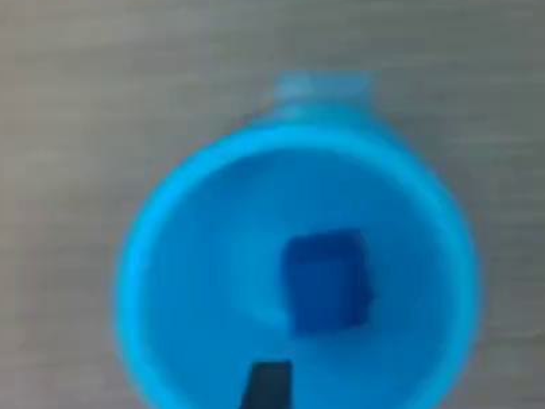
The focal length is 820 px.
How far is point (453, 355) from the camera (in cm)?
22.9
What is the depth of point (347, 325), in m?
0.277
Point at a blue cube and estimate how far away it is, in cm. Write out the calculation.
Position in the image: (325, 274)
Edges: (319, 234), (335, 330)
Apparent size = sqrt((335 - 319)**2 + (330 - 234)**2) = 97 px
Physical size ~ 3.4 cm
Depth = focal length * physical size / apparent size = 820 * 3.4 / 97 = 28.7 cm
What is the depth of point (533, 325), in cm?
30.9
